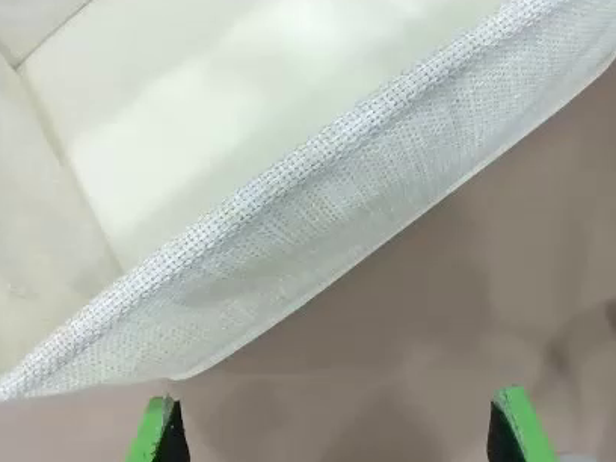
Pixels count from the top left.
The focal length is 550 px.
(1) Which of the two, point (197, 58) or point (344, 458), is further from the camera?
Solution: point (197, 58)
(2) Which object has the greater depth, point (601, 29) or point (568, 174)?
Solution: point (568, 174)
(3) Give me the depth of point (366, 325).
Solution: roughly 23.6 cm
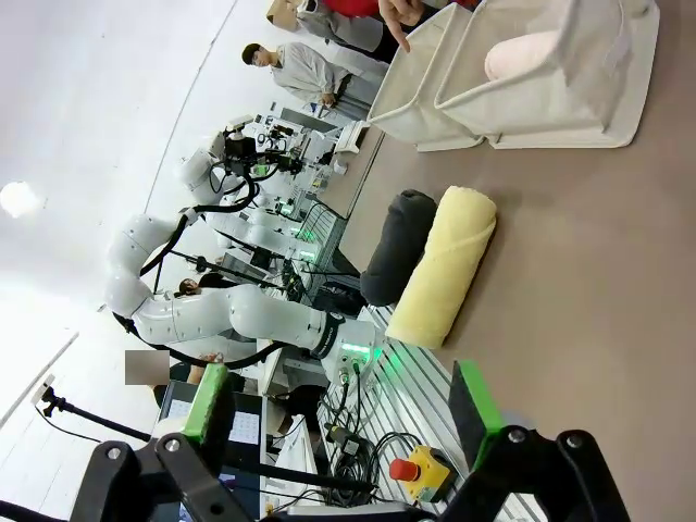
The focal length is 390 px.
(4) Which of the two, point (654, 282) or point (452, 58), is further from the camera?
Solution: point (452, 58)
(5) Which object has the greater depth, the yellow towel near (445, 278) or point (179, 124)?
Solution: point (179, 124)
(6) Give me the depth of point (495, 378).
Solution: roughly 40.9 cm
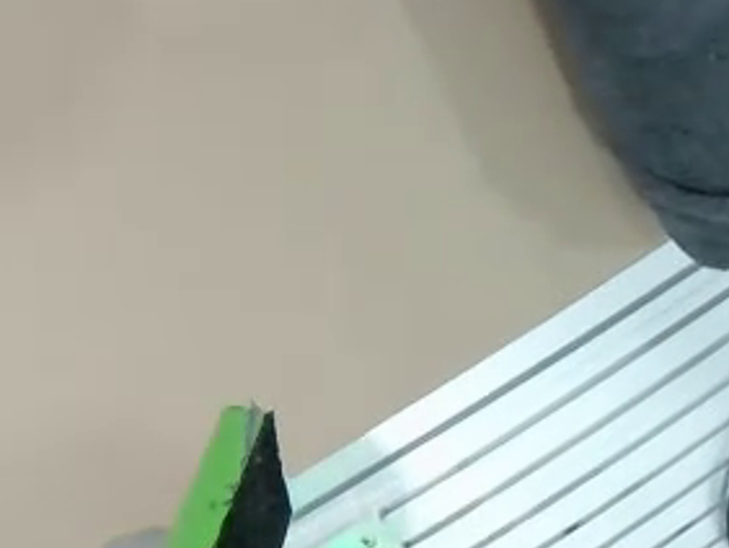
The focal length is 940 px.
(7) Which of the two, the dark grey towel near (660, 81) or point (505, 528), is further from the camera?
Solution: point (505, 528)
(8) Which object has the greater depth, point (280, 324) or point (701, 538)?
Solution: point (701, 538)
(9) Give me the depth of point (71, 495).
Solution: roughly 33.8 cm
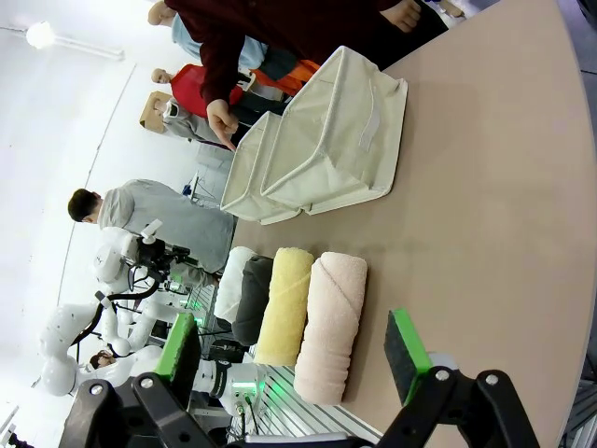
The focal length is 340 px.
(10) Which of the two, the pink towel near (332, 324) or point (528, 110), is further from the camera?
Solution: the pink towel near (332, 324)
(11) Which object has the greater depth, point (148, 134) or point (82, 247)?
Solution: point (148, 134)
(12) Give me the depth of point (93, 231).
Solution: roughly 403.4 cm
